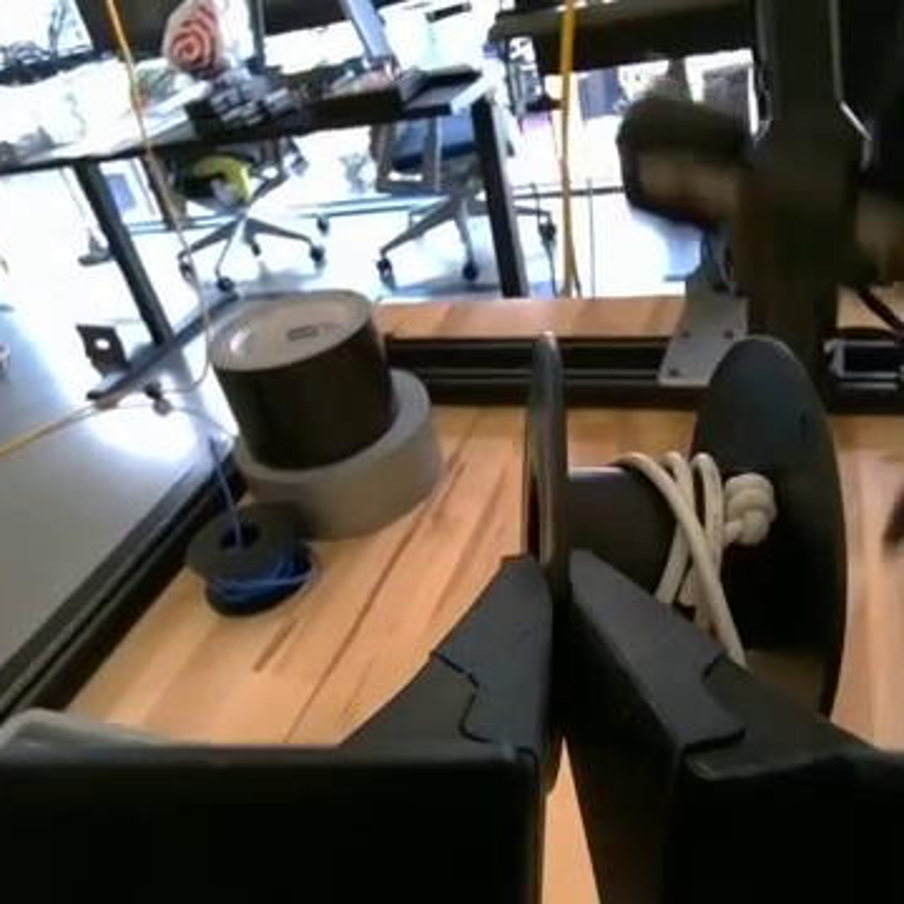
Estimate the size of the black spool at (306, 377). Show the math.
Physical size: about 9.8 cm
Opposite edges: (229, 402), (383, 354)
Apparent size = sqrt((383 - 229)^2 + (402 - 354)^2) = 161 px
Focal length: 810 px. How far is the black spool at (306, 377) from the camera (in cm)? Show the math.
Distance = focal length * physical size / apparent size = 810 * 9.8 / 161 = 49.3 cm
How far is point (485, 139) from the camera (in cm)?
204.8
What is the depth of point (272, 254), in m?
3.580
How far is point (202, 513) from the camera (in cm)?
54.7
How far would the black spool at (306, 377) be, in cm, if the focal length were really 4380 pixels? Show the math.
Distance = focal length * physical size / apparent size = 4380 * 9.8 / 161 = 266.6 cm
